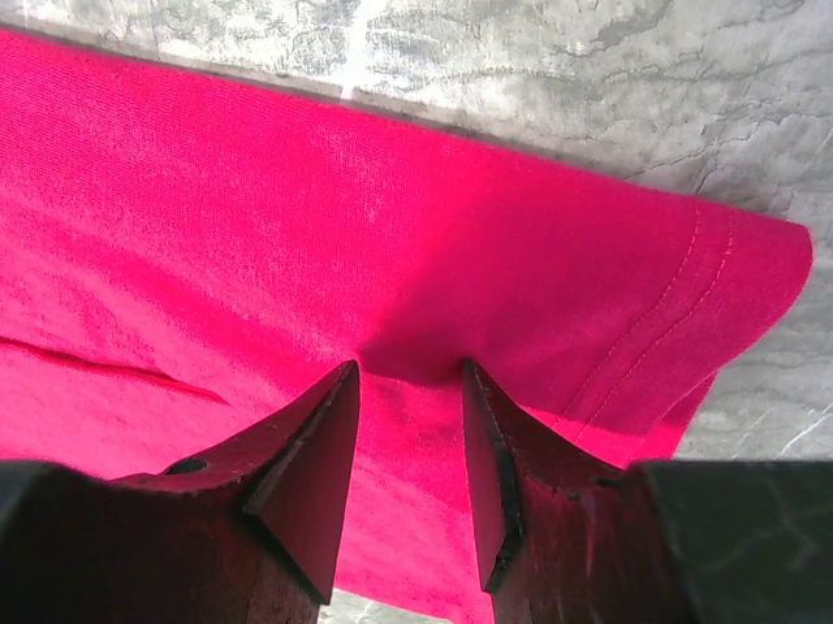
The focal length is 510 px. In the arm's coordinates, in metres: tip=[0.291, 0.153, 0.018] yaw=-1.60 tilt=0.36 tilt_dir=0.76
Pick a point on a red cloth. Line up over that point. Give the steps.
Red cloth: at (215, 239)
Going straight down, the gripper lands at: (409, 372)
Offset right in the image ≈ -0.048 m
Offset up in the image ≈ 0.040 m
Image right, in the arm's axes = (cos(yaw), sin(yaw)) = (cos(-1.60), sin(-1.60)) = (-0.029, -1.000)
Image up, in the arm's axes = (-sin(yaw), cos(yaw)) = (1.000, -0.029)
Move = offset right × image right + offset up × image up = -0.048 × (-0.029, -1.000) + 0.040 × (1.000, -0.029) = (0.041, 0.047) m
Goal = tip + move = (0.291, 0.153) + (0.041, 0.047) = (0.332, 0.200) m
Distance to move = √(0.041² + 0.047²) = 0.062 m
Lined up before moving (within 0.02 m)? 0.062 ≥ 0.02, so no
